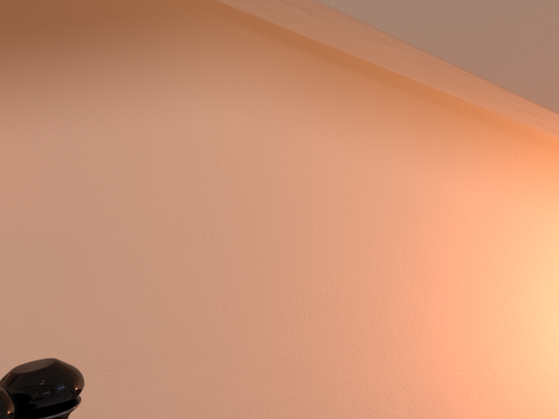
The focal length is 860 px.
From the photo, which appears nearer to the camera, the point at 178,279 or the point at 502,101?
the point at 502,101

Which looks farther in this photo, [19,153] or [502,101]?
[19,153]

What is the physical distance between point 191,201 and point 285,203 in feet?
0.96

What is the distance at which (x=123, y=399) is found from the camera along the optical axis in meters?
2.79

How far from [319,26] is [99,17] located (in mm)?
1096

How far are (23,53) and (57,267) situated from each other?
26.5 inches

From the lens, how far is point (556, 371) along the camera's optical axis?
271 centimetres

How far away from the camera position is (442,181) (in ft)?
8.71

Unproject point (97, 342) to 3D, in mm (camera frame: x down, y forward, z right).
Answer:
(429, 2765, -588)

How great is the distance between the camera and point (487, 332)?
8.87ft

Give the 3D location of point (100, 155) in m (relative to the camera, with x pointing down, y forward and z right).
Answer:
(-0.17, 2.69, -0.55)

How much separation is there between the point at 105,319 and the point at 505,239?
1283 mm

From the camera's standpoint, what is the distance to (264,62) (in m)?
2.65

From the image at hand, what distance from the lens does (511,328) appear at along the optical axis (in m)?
2.70

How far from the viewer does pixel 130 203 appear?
8.88 feet

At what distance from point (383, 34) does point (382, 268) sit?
1.26m

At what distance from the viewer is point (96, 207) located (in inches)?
107

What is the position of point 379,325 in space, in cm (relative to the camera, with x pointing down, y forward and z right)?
(37, 272, 31)

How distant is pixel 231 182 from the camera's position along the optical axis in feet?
8.80

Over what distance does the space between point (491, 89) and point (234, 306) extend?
1.30m
